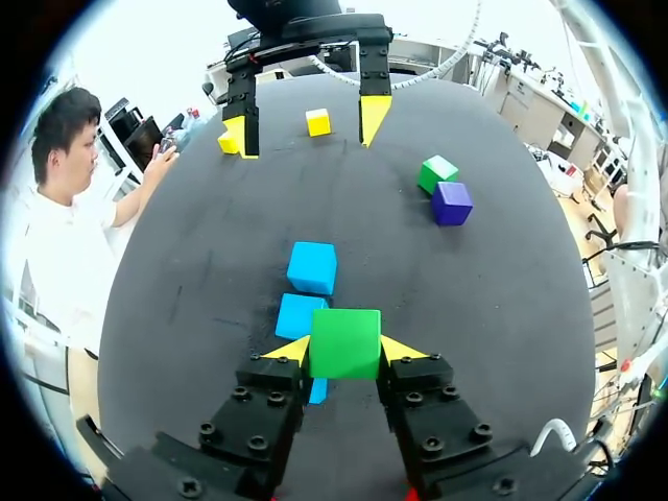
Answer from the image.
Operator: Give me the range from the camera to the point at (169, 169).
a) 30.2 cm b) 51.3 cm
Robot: a) 30.2 cm
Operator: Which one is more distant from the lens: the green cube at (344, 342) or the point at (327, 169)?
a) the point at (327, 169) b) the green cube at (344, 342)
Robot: a) the point at (327, 169)
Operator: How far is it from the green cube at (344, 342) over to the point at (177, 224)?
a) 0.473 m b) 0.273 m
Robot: b) 0.273 m
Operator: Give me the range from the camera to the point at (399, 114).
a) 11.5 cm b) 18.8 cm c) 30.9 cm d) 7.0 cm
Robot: c) 30.9 cm
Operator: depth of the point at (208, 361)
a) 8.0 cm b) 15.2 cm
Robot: b) 15.2 cm
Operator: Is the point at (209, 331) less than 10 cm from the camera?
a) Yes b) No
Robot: b) No
